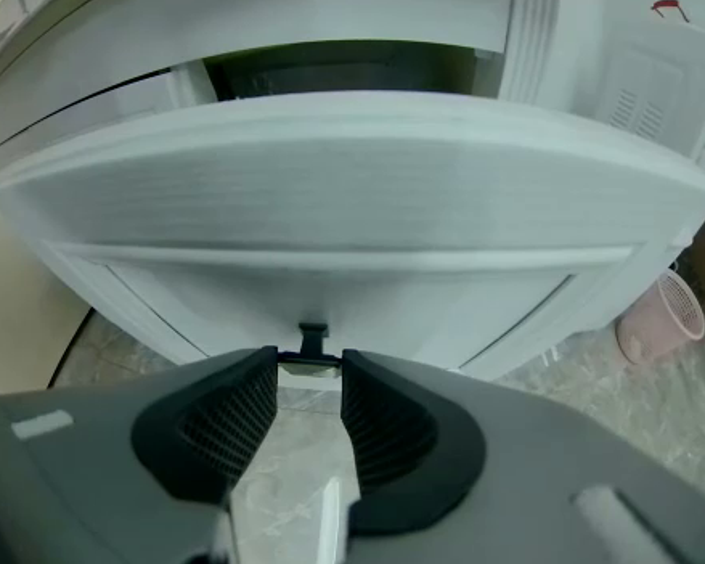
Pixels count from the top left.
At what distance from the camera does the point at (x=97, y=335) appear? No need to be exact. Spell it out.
sixty-two centimetres

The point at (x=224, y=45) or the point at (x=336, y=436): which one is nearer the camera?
the point at (x=224, y=45)

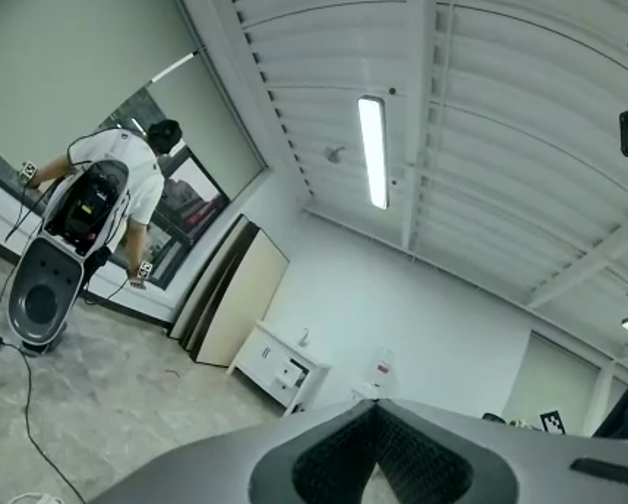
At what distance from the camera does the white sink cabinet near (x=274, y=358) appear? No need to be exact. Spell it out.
two hundred sixty-one centimetres

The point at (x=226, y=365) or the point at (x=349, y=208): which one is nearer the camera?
the point at (x=226, y=365)

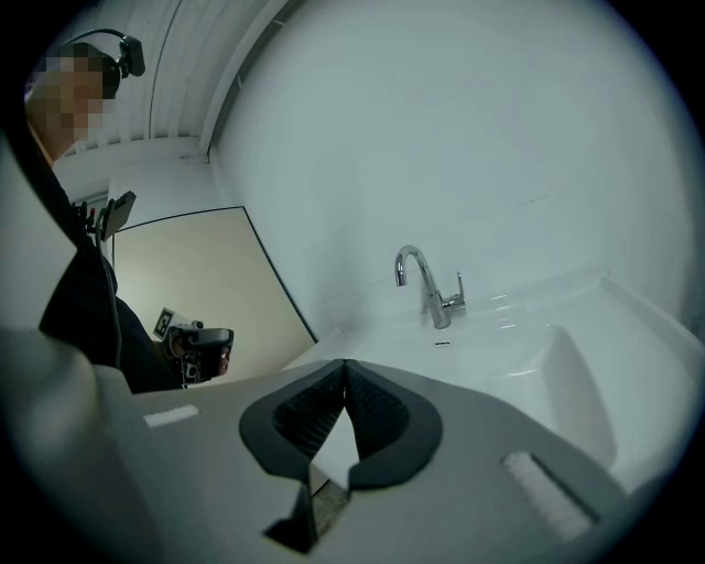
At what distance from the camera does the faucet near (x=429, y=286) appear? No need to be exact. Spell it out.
forty-six centimetres

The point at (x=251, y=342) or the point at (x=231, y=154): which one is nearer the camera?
the point at (x=251, y=342)

